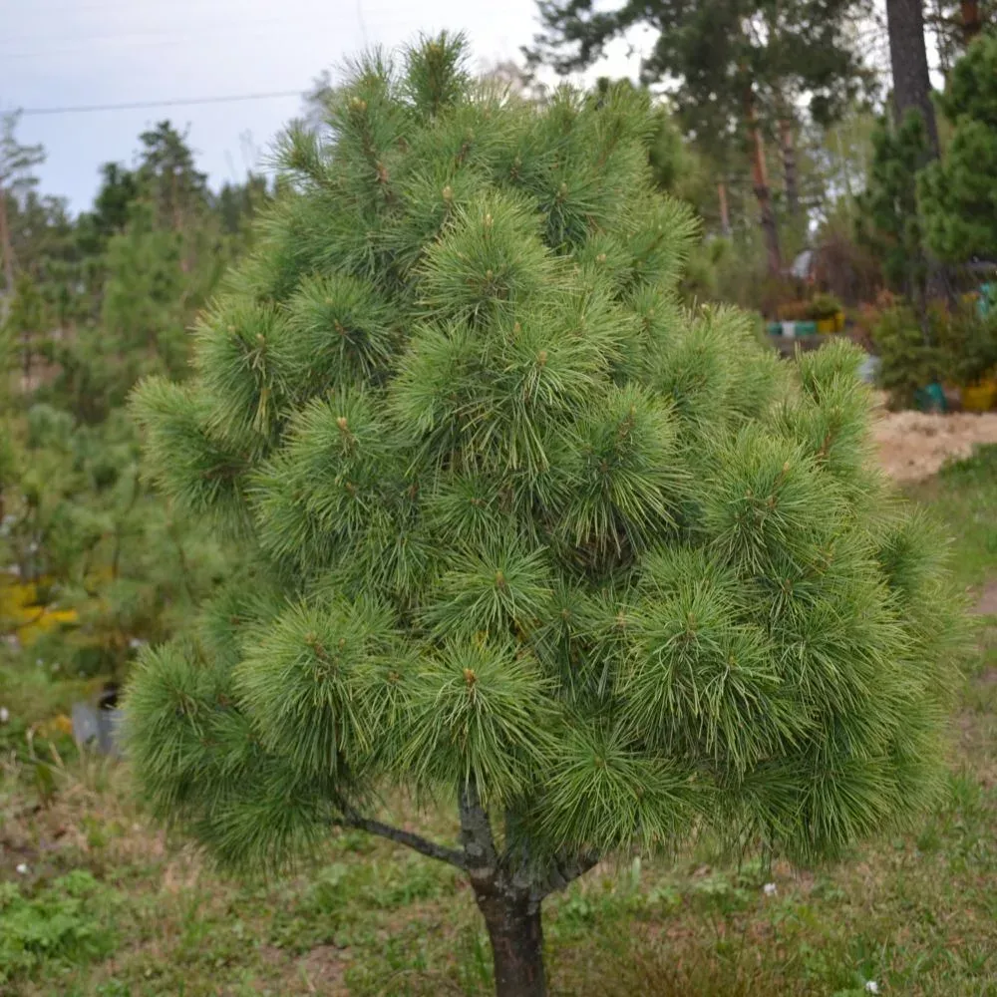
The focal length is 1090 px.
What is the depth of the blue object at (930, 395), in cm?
1034.4
